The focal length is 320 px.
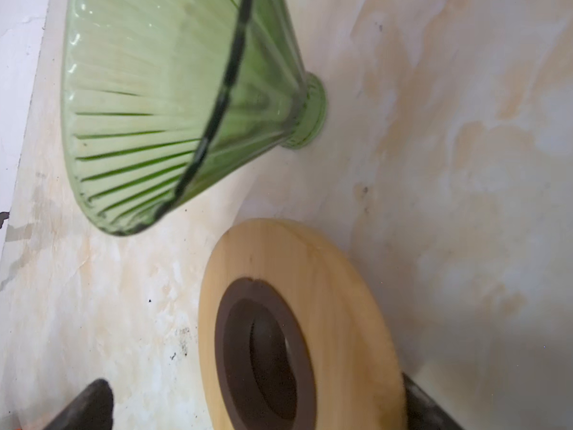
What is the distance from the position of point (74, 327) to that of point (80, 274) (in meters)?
0.05

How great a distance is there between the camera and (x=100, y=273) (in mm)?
258

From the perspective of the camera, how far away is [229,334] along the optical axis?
0.402ft

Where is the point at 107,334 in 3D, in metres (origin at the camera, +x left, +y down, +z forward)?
(0.148, 0.092, 0.249)

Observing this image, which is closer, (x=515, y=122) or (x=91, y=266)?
(x=515, y=122)

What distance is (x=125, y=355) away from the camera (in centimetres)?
23.1

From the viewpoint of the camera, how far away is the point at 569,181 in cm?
9.3

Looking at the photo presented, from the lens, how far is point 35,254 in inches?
14.54

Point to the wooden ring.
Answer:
[348, 308]

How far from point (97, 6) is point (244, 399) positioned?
14.2cm

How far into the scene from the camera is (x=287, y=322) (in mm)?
99

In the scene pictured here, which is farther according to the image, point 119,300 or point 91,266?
point 91,266

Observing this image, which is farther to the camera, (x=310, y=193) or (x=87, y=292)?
(x=87, y=292)

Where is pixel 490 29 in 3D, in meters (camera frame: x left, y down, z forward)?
(-0.060, -0.051, 0.103)

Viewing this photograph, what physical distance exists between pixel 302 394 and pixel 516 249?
72mm

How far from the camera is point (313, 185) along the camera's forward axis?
0.451 feet

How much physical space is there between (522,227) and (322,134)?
0.07 m

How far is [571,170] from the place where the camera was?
9.3cm
